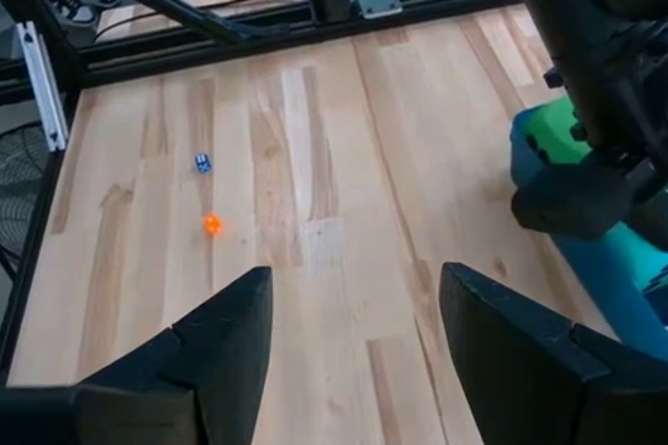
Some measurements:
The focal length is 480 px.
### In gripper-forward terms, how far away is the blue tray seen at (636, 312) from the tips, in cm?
Approximately 19.0 centimeters.

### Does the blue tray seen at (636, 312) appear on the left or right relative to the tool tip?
Right, I think.

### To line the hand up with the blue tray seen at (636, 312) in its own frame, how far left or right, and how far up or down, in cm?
Shift 21.1 centimeters right and 12.9 centimeters down.

